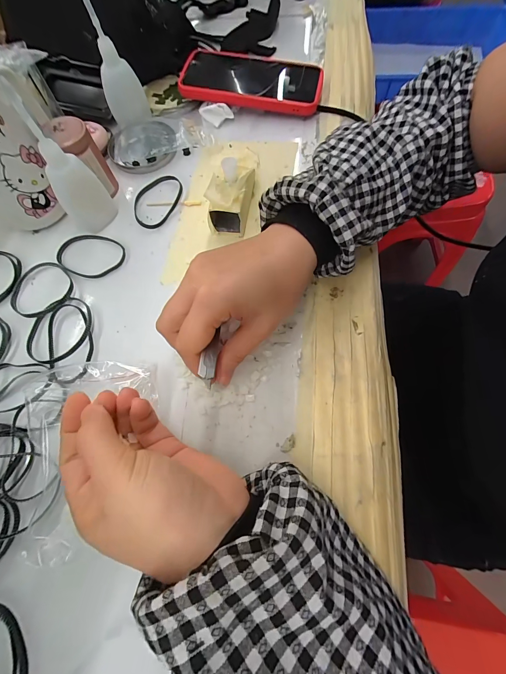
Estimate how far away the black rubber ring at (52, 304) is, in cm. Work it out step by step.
Endpoints: (13, 310), (67, 270)
Real size ≈ 6.3 cm
Apparent size = √((67 − 13)² + (310 − 270)²) = 67 px
Focal length ≈ 290 px
Depth = focal length × real size ÷ apparent size = 290 × 6.3 ÷ 67 = 27.3 cm
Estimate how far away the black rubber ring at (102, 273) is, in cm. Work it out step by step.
Endpoints: (55, 257), (126, 257)
Real size ≈ 7.0 cm
Apparent size = 126 − 55 = 71 px
Depth = focal length × real size ÷ apparent size = 290 × 7.0 ÷ 71 = 28.6 cm
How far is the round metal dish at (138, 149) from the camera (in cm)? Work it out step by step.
Endpoints: (108, 146), (177, 146)
Real size ≈ 8.0 cm
Apparent size = 177 − 108 = 69 px
Depth = focal length × real size ÷ apparent size = 290 × 8.0 ÷ 69 = 33.6 cm
